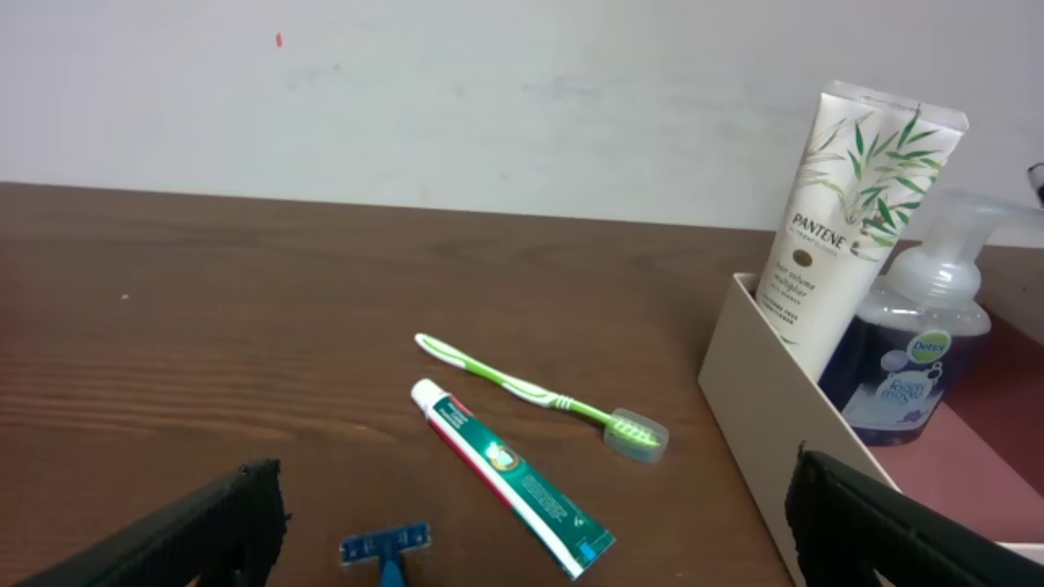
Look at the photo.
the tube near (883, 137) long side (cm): 12.8
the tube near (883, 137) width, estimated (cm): 5.7
